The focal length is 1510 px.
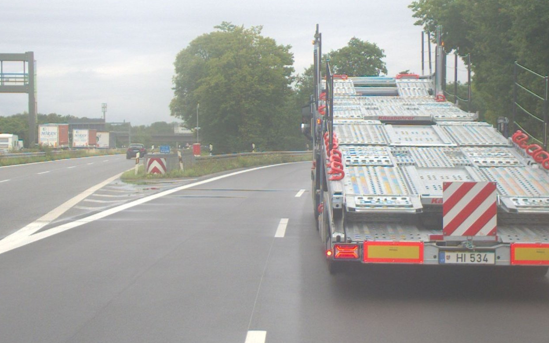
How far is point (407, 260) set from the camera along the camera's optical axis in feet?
44.0

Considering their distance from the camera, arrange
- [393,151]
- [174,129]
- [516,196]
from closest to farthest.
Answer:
1. [516,196]
2. [393,151]
3. [174,129]

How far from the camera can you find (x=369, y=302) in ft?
44.1

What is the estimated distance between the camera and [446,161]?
17.6 meters

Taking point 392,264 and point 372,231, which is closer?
point 392,264

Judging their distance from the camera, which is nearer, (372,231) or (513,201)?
(513,201)

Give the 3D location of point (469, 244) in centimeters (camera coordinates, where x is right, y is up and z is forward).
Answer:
(171, -63, 1334)

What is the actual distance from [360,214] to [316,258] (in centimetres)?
55

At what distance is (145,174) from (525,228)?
48.3 meters

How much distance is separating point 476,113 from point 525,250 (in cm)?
1036

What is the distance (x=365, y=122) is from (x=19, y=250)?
5.45m

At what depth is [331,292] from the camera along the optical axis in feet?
44.1

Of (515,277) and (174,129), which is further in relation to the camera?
(174,129)

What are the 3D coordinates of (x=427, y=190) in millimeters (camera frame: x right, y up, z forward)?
(1543, -187, 15284)

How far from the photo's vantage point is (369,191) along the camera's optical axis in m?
15.0

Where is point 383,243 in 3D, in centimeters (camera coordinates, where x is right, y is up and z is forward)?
(99, -64, 1360)

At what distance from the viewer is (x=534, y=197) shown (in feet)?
46.1

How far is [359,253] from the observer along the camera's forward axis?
13.6m

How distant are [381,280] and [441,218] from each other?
2.72 m

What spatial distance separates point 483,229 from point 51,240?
36.3 ft

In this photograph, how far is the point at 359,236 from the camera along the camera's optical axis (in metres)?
13.4

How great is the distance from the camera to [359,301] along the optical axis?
13538 mm

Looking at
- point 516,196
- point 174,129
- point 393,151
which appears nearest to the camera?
point 516,196
